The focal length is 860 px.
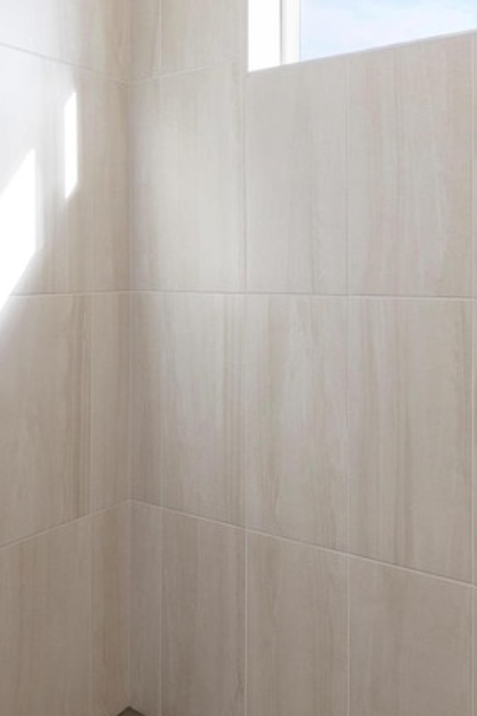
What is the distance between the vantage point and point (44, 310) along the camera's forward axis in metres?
1.89

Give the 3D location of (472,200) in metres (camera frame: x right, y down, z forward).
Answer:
(0.41, -0.28, 1.46)

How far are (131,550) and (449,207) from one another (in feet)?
3.75

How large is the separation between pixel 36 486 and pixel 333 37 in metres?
1.14

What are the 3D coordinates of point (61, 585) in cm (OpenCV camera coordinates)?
(-37, 48, 199)

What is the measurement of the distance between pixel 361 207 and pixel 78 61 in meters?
0.76

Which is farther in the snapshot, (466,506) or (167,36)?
(167,36)

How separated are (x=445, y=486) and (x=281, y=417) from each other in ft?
1.27

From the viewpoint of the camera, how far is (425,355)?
1.55m

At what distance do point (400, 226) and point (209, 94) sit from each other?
57 centimetres

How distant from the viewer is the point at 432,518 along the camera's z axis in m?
1.57

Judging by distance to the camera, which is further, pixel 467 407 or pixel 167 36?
pixel 167 36

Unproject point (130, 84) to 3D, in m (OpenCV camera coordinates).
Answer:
(-0.25, -0.65, 2.03)

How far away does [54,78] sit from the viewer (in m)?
1.87

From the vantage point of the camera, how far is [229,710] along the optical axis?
196cm

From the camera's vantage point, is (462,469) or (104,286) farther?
(104,286)

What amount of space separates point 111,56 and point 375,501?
117cm

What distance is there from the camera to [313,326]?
171cm

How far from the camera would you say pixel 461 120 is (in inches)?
57.5

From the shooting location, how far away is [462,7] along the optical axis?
161 cm

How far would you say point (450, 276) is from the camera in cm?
150
